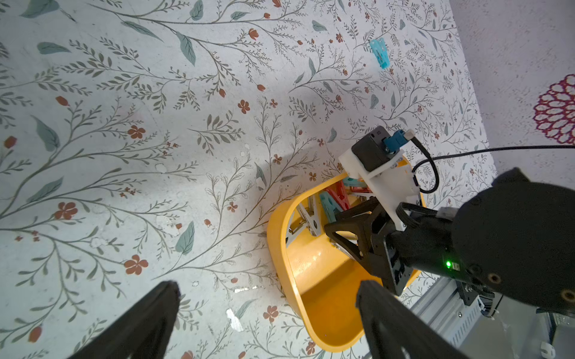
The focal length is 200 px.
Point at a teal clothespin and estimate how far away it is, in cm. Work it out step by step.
Location: (378, 44)
Opposite edges: (375, 39), (384, 68)
Size in the image = √((384 − 375)² + (68 − 39)²) = 30 px
Actual size ≈ 5.7 cm
Depth = focal length × actual size ÷ size in the image = 200 × 5.7 ÷ 30 = 38.0 cm
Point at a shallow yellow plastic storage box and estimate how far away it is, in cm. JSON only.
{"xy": [320, 275], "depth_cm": 28.4}
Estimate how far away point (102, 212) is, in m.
0.19
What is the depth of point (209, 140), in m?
0.24
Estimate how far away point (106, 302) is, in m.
0.19
